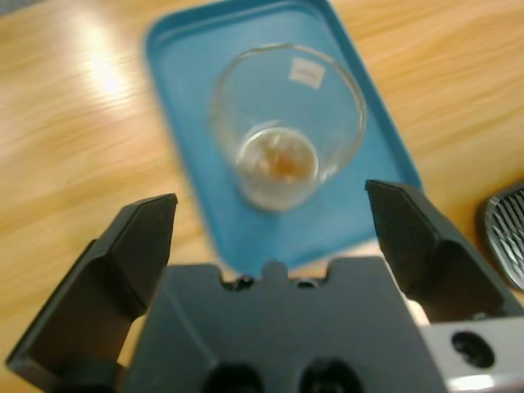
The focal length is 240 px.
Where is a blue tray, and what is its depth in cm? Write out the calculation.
Location: (193, 42)
Edges: (183, 159), (374, 87)
Size in the image = √((374 − 183)² + (159 − 87)²) = 204 px
Real size ≈ 16.9 cm
Distance from the camera = focal length × real size / size in the image = 240 × 16.9 / 204 = 19.9 cm
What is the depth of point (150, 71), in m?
0.199
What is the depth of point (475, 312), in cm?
6.3
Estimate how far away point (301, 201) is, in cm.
19.3
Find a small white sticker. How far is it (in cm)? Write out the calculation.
Location: (308, 73)
Edges: (291, 67), (322, 78)
Size in the image = √((322 − 291)² + (78 − 67)²) = 33 px
Real size ≈ 2.8 cm
Distance from the camera = focal length × real size / size in the image = 240 × 2.8 / 33 = 20.4 cm
